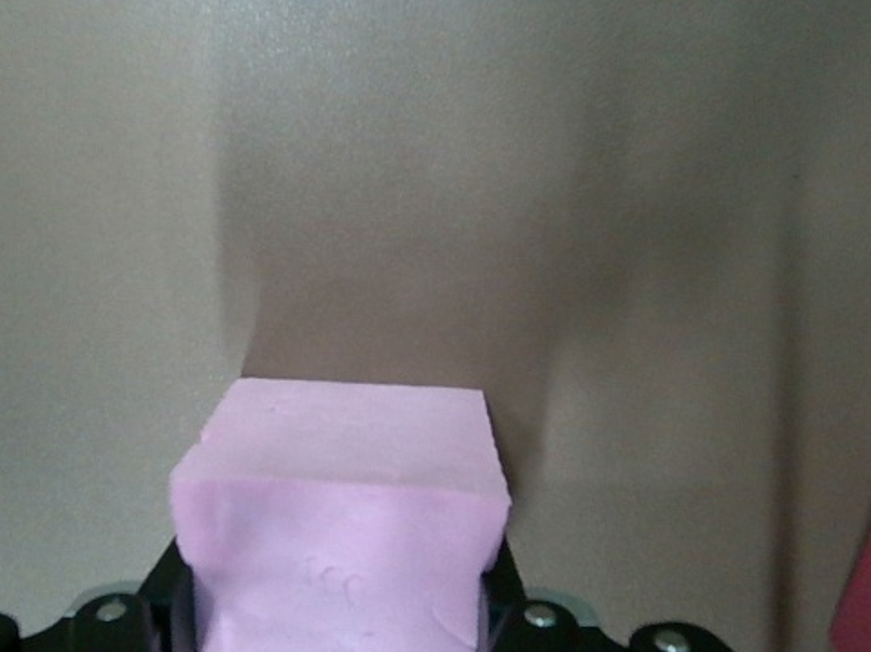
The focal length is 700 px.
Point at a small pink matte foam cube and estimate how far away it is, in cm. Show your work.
Location: (339, 508)
Opposite edges: (183, 556), (493, 556)
Size in the image = 493 - 183 = 310 px
Real size ~ 5.8 cm
Distance from the camera = focal length * real size / size in the image = 700 * 5.8 / 310 = 13.1 cm
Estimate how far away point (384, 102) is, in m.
0.165
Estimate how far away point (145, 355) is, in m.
0.183
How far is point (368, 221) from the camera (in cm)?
17.1
